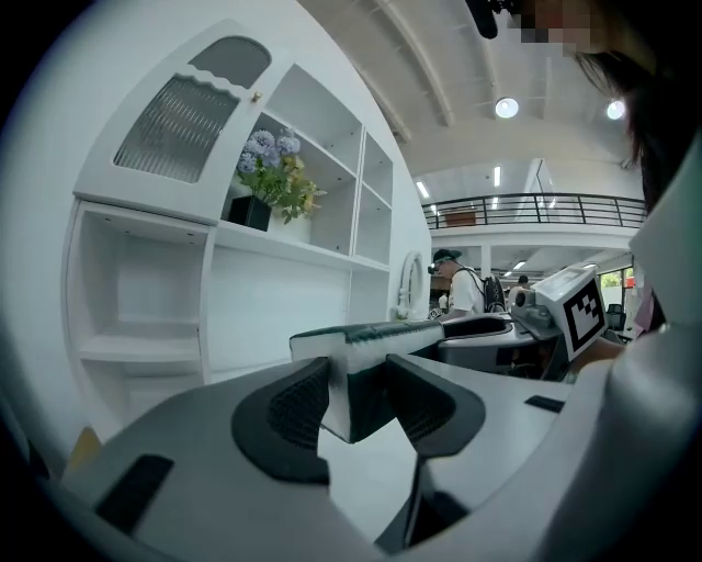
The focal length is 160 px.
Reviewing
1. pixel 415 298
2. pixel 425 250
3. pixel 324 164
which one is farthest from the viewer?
pixel 425 250

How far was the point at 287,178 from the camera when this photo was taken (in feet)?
1.457

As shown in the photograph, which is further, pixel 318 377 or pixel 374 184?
pixel 374 184

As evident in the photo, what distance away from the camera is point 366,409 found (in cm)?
8.7

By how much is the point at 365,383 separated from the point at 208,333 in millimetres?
571

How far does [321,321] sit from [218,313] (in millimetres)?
449

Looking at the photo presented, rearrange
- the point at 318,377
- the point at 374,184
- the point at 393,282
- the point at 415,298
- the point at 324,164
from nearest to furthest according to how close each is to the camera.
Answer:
the point at 318,377, the point at 324,164, the point at 374,184, the point at 393,282, the point at 415,298

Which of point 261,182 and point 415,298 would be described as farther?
point 415,298

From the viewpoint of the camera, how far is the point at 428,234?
2.396 meters

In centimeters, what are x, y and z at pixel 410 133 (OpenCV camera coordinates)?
(176.8, -437.0, 391.6)

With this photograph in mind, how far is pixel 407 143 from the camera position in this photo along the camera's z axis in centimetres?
416.6

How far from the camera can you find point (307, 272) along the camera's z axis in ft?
2.321

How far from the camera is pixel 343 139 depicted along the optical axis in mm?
655

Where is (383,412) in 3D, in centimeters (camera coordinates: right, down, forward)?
(2.1, 9.0, 9.1)

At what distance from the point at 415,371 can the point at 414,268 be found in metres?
1.779

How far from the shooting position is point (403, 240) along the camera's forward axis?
60.53 inches

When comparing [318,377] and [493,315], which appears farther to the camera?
[493,315]

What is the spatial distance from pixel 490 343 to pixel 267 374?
182 millimetres

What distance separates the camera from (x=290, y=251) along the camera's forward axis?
0.490 meters

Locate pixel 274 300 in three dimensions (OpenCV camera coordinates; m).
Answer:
(-0.295, 0.087, 0.592)

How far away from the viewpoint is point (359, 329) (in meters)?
0.098

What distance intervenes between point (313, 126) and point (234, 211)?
0.585m

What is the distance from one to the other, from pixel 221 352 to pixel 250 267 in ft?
1.015
